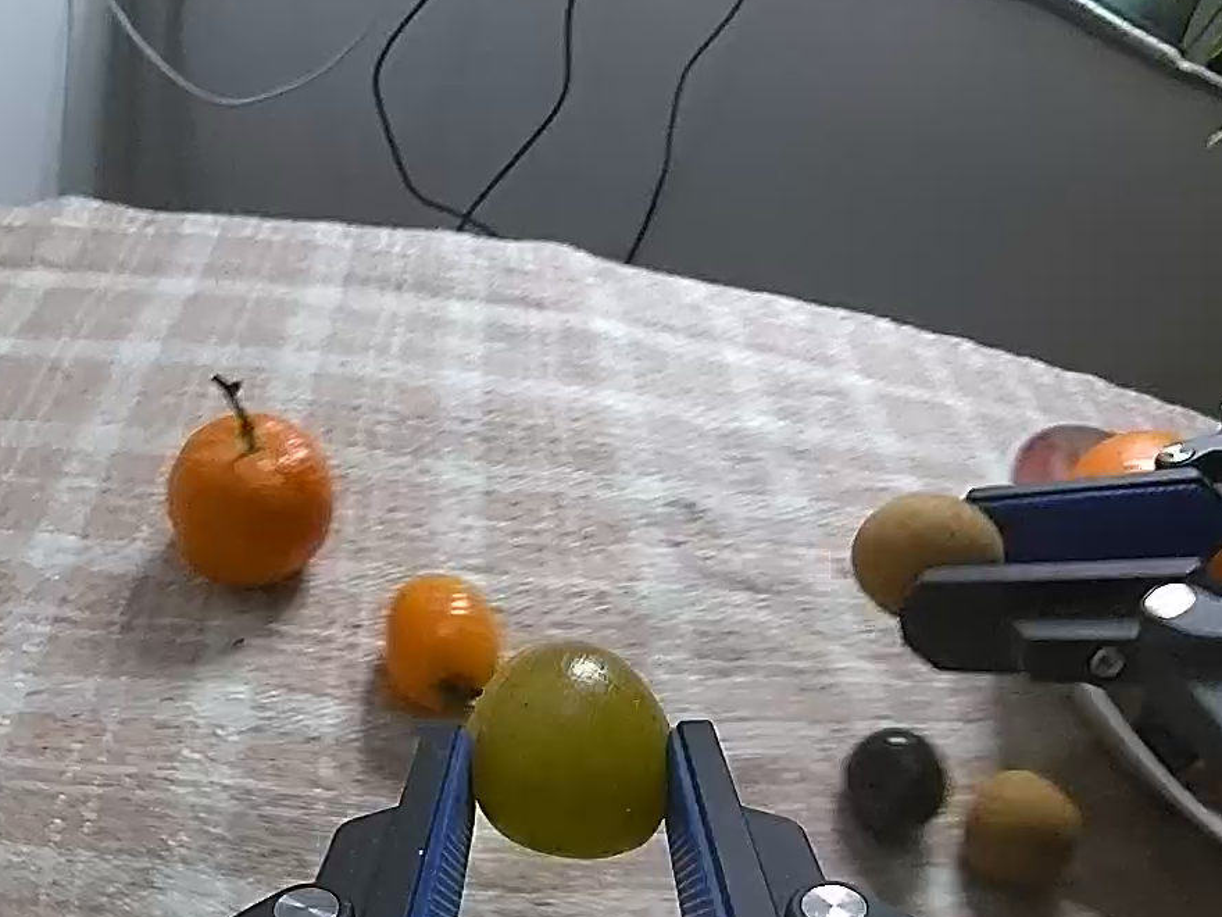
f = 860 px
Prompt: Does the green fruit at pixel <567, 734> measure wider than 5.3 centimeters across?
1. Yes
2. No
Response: 2

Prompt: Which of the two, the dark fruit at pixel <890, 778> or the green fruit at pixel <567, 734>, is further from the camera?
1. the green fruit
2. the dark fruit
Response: 2

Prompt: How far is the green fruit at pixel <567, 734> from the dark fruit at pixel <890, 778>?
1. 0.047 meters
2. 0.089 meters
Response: 2

